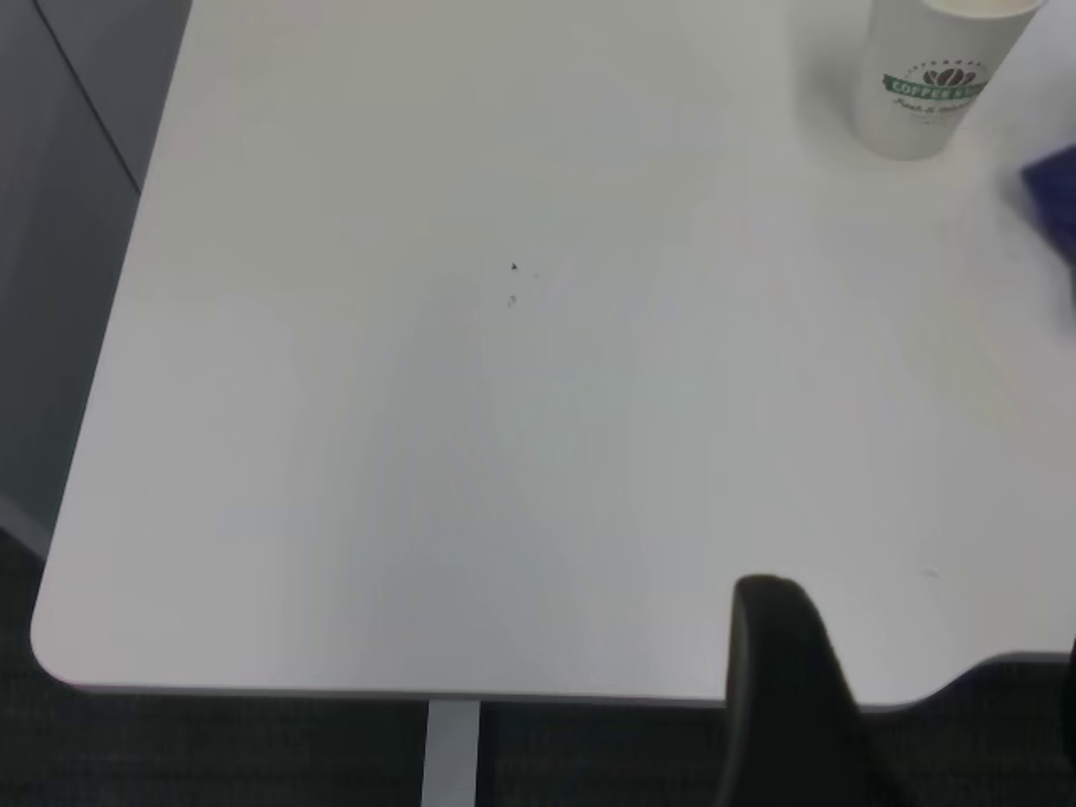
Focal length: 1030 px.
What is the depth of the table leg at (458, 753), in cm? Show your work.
True size ≈ 5.8 cm
Edge pixels: (426, 752), (476, 755)
Size in pixels = sqrt((476 - 426)^2 + (755 - 752)^2) = 50 px
Depth = focal length * true size / size in pixels = 1030 * 5.8 / 50 = 119.5 cm
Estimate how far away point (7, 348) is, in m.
0.873
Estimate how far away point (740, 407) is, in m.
0.531
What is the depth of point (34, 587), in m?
1.326
